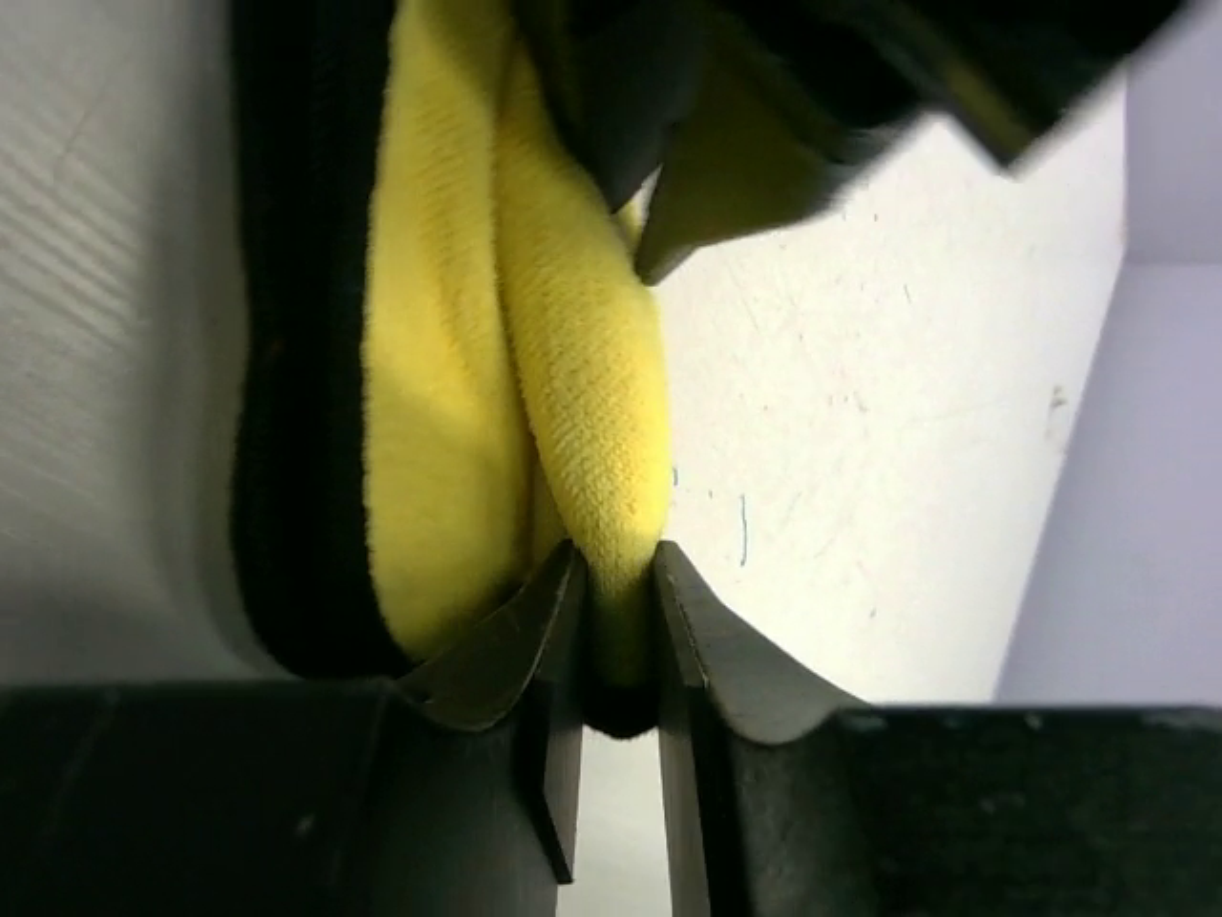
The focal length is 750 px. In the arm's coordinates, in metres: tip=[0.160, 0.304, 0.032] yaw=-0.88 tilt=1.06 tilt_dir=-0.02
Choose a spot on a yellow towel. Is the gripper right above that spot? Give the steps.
Yellow towel: pixel (520, 425)
Going straight down, the gripper lands at: (527, 539)
Gap right in the image ≈ -0.015 m
Gap up in the image ≈ 0.028 m
Image right, in the arm's axes = (cos(yaw), sin(yaw)) = (cos(-0.88), sin(-0.88)) = (0.637, -0.771)
Image up, in the arm's axes = (-sin(yaw), cos(yaw)) = (0.771, 0.637)
Move = gap right × image right + gap up × image up = -0.015 × (0.637, -0.771) + 0.028 × (0.771, 0.637) = (0.012, 0.029) m
Goal = tip + move = (0.160, 0.304) + (0.012, 0.029) = (0.172, 0.333) m
Distance to move = √(0.012² + 0.029²) = 0.031 m
Lined up (within 0.02 m)? 0.031 ≥ 0.02, so no
